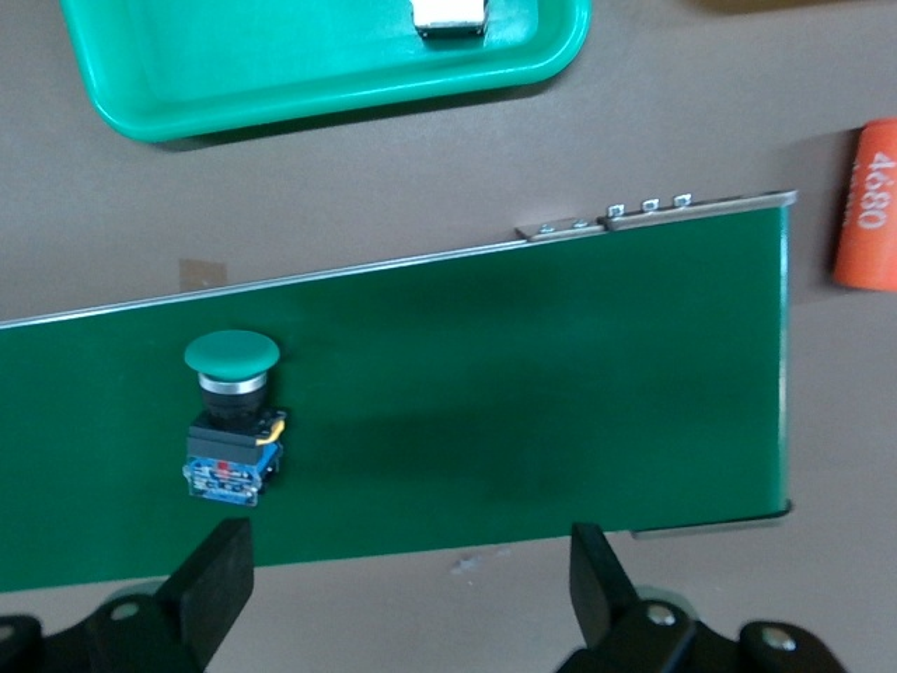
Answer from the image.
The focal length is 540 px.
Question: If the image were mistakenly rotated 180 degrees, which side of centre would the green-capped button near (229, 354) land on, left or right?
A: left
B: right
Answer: B: right

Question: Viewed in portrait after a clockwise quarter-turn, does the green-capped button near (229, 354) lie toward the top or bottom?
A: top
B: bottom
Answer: A: top

